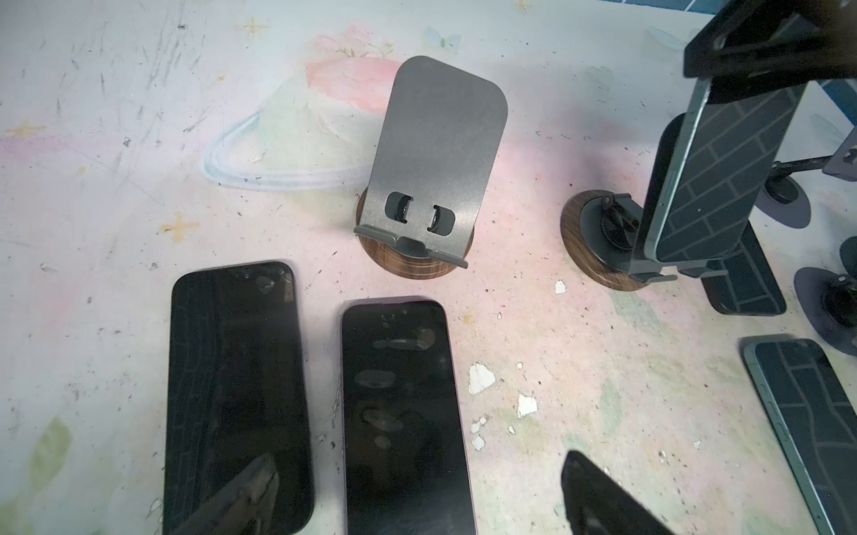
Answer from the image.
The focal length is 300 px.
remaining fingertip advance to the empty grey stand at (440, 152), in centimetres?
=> 12.8
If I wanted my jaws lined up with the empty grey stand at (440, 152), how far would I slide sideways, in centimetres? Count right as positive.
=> 1.6
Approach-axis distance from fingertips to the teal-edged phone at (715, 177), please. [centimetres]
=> 11.5
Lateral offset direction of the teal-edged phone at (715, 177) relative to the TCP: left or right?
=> right
